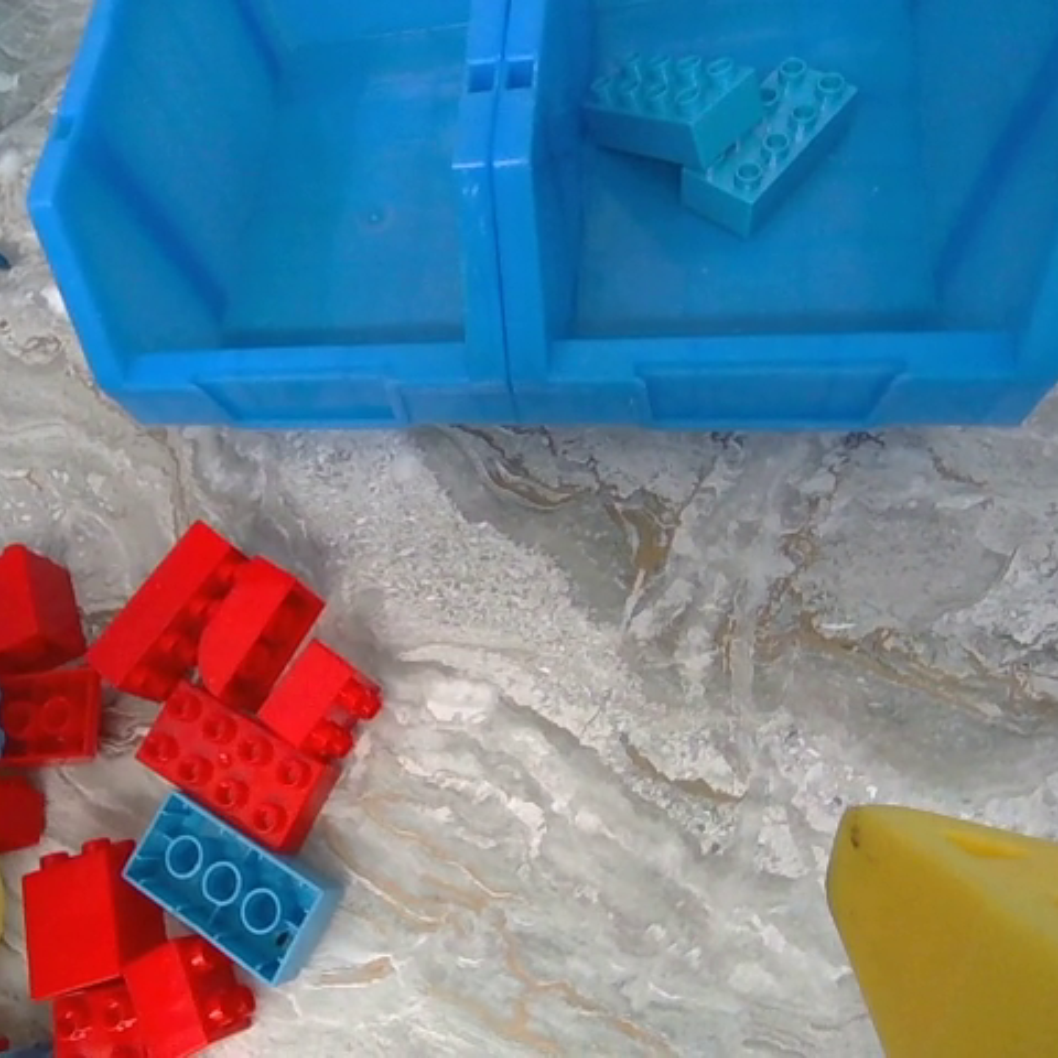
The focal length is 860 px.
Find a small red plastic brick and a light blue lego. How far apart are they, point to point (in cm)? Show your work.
Small red plastic brick: pixel (89, 924), depth ≈ 27.0 cm
Light blue lego: pixel (741, 188), depth ≈ 31.2 cm
Difference across the image ≈ 33.4 cm
Depth difference = 31.2 - 27.0 = 4.2 cm
Total distance = √(difference across the image² + depth difference²) = √(33.4² + 4.2²) = 33.7 cm
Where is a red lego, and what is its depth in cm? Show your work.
Location: (228, 761)
Edges: (157, 721), (316, 816)
Apparent span = √((316 - 157)² + (816 - 721)²) = 185 px
Actual span ≈ 6.6 cm
Depth = focal length × actual span / apparent span = 860 × 6.6 / 185 = 30.7 cm
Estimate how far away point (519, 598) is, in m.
0.30
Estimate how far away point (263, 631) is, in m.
0.29
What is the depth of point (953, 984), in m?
0.07
